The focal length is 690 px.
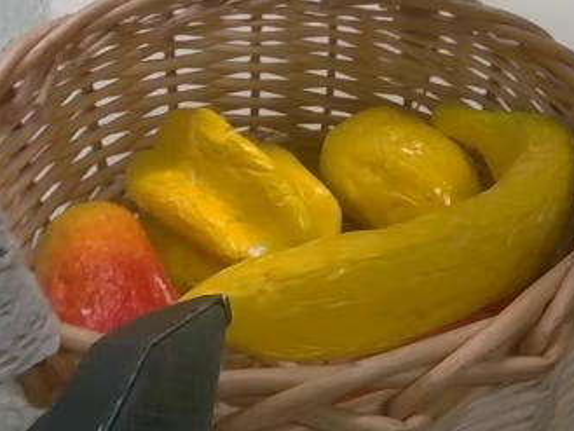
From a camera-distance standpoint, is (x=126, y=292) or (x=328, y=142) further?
(x=328, y=142)

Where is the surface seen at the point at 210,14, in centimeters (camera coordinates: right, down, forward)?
(-2.7, -7.2, 26.1)

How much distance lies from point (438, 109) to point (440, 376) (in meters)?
0.17

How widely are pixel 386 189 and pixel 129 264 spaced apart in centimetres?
9.4

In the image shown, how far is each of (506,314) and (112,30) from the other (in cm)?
17.6

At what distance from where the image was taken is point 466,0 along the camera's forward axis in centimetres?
25.2

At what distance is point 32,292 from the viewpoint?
0.406ft

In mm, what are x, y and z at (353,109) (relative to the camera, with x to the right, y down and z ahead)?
(28, -43, 286)

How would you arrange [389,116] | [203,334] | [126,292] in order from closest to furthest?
[203,334], [126,292], [389,116]

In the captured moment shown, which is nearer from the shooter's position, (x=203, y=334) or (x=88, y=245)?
(x=203, y=334)

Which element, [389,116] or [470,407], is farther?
[389,116]

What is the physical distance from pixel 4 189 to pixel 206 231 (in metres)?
0.07

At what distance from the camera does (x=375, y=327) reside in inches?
6.68

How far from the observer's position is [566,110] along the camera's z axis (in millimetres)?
224

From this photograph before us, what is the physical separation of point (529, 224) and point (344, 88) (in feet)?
0.39

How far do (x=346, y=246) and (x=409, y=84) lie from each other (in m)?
0.12

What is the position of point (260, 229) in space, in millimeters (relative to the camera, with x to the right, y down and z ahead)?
(-9, 5, 249)

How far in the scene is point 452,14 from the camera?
9.98 inches

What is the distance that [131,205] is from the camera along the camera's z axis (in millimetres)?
269

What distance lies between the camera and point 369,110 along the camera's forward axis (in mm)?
281

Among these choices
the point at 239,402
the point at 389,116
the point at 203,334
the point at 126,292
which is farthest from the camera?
the point at 389,116

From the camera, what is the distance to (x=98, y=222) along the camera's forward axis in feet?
0.78

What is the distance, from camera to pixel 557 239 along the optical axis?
0.625 feet
